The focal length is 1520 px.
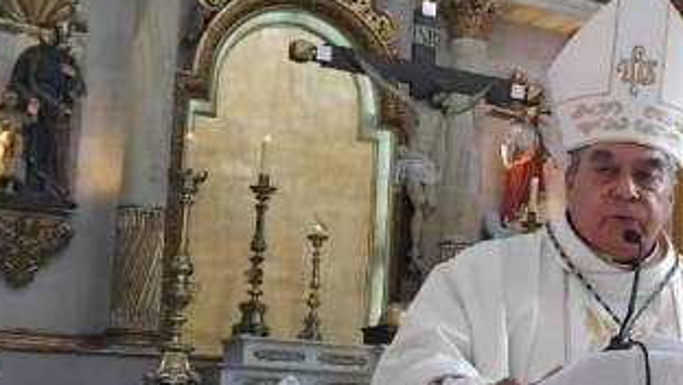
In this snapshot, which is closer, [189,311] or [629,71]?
[629,71]

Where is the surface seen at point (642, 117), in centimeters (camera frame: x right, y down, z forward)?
(50, -13, 252)

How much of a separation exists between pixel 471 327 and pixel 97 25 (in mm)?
10818

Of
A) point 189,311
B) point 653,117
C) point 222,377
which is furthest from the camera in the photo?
point 189,311

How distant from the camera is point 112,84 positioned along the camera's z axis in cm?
1310

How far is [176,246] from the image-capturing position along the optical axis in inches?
525

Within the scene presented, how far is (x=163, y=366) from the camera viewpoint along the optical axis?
1173 cm

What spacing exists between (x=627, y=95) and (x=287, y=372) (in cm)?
910

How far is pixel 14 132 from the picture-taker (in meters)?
12.3

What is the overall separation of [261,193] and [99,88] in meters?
1.62

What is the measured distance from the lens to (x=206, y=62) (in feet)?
45.2

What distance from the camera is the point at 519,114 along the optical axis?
14.2 m

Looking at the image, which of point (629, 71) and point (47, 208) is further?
point (47, 208)

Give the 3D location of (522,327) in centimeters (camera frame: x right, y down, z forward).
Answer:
(32, 24, 269)

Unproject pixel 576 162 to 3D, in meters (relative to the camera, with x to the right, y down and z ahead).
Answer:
(0.41, -0.05, 2.66)

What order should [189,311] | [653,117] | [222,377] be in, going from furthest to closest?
[189,311], [222,377], [653,117]

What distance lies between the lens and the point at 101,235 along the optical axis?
12.8 metres

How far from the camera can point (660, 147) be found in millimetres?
2522

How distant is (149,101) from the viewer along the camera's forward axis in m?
12.8

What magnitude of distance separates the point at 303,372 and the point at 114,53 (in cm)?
340

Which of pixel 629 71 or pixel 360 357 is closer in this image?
pixel 629 71

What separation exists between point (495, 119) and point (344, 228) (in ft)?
6.01

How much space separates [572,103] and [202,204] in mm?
11486
